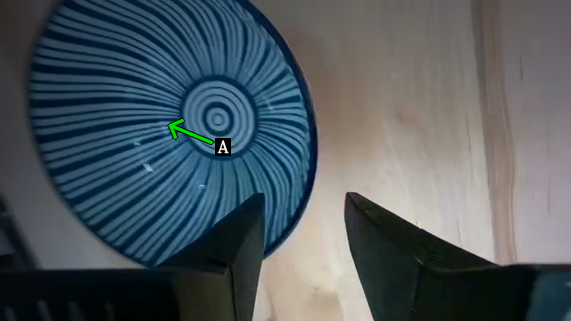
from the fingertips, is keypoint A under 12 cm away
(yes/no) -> yes
